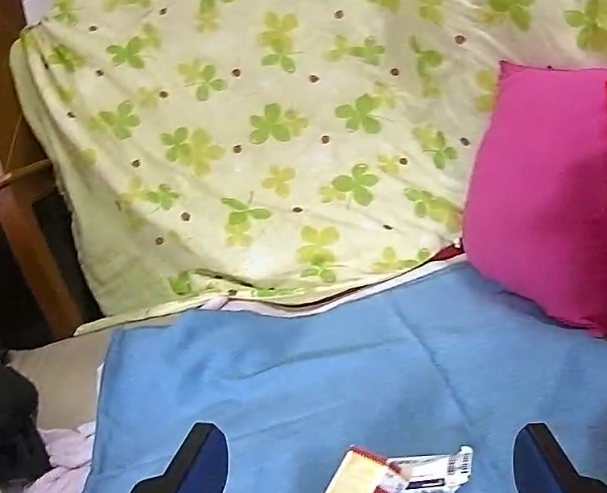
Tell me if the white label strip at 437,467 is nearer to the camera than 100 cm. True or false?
True.
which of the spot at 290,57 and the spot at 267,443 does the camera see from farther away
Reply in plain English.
The spot at 290,57, by depth.
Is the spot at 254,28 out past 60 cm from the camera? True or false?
True.
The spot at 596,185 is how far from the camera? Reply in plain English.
Somewhere near 52.2 cm.
